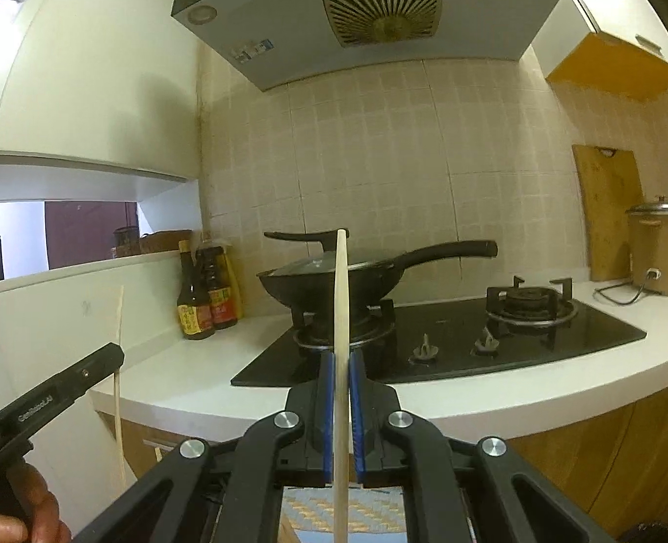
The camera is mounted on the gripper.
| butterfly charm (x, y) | can't see any butterfly charm |
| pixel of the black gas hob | (x=467, y=347) |
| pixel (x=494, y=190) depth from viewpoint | 78.9 cm |
